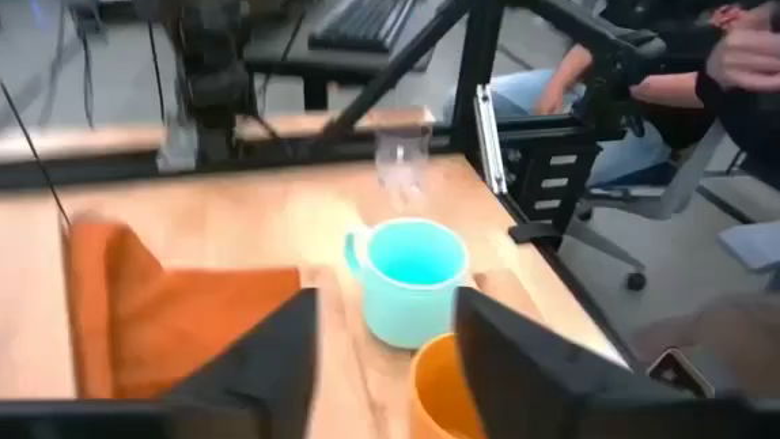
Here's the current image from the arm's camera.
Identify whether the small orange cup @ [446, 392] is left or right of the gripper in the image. Relative to the end effector, the small orange cup @ [446, 392] falls on the right.
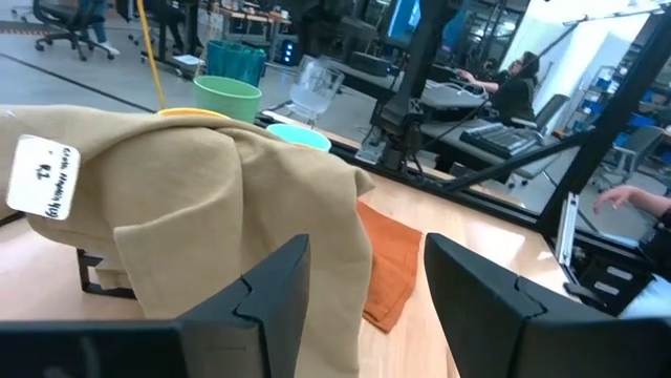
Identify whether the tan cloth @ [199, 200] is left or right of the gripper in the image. Relative to the end effector, the tan cloth @ [199, 200] falls on the left.
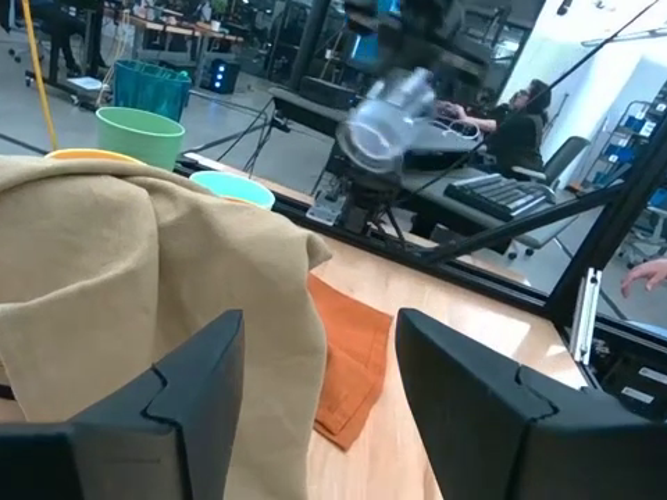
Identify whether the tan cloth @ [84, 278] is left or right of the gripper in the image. Relative to the end effector, the tan cloth @ [84, 278] falls on the left.
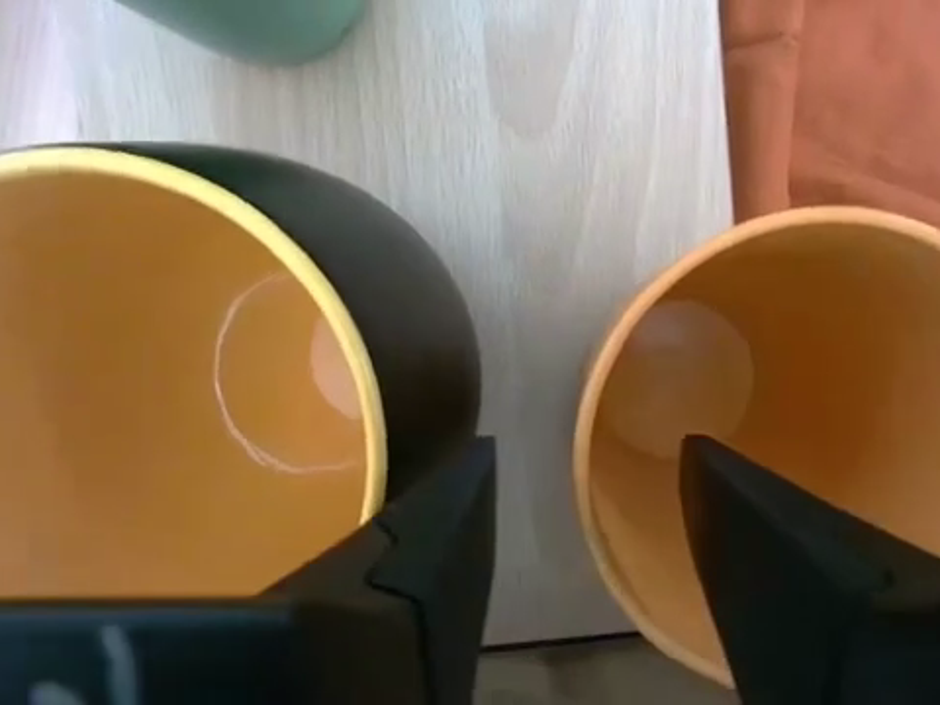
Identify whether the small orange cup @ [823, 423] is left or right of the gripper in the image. Relative to the end effector, the small orange cup @ [823, 423] falls on the right.
